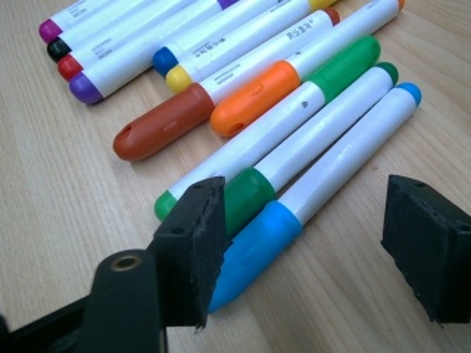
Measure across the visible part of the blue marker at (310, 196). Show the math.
Real size ≈ 1.4 cm
Edge pixels: (296, 182), (320, 206)
Apparent size = sqrt((320 - 296)^2 + (206 - 182)^2) = 34 px
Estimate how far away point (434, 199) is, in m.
0.082
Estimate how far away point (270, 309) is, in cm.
12.0
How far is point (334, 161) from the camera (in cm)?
13.3
